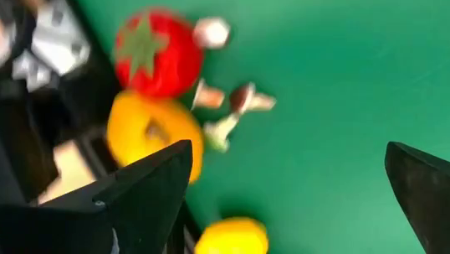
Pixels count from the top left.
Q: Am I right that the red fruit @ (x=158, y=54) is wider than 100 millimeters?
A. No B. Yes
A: A. No
